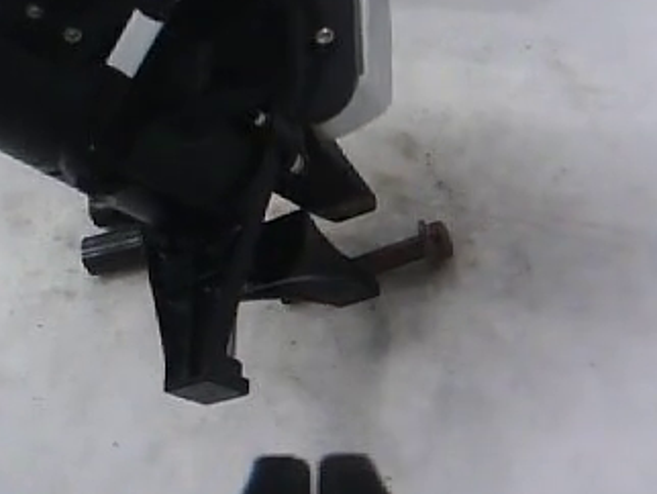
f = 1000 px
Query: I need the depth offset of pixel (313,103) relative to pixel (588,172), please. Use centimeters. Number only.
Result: -12.7
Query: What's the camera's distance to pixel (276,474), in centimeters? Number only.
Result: 11.0
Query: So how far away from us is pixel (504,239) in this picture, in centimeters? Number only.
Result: 40.5
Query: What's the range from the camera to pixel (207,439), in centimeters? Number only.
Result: 40.4
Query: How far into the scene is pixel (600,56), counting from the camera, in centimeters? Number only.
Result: 43.0
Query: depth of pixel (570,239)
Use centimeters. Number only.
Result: 39.6
